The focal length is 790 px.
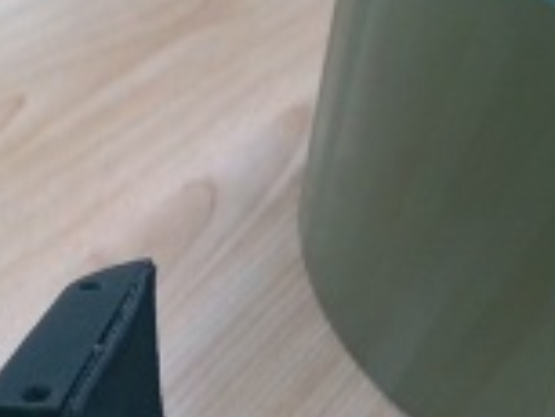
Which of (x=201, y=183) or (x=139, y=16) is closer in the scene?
(x=201, y=183)

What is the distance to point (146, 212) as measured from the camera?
232mm

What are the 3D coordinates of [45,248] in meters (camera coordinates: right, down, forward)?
(-0.063, 0.011, 0.217)

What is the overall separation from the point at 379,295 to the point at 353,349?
0.026m

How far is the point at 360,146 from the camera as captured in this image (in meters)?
0.177

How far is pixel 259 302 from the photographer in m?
0.218

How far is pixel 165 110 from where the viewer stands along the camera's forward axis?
0.260 metres

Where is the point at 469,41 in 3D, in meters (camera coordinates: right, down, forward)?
(0.032, -0.028, 0.134)

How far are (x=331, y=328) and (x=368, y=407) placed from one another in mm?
25

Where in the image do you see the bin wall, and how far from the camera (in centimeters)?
[491, 204], 14.8 centimeters

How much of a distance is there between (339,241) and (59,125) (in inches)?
3.98

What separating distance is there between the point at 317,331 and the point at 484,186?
83 mm

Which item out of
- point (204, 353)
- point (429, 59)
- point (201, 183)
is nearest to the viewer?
point (429, 59)

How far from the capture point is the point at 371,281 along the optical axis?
0.190 metres

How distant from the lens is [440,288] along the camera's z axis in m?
0.170

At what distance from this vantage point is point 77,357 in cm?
7.7

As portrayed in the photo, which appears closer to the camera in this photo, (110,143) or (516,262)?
(516,262)

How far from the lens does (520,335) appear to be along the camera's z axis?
6.37 inches
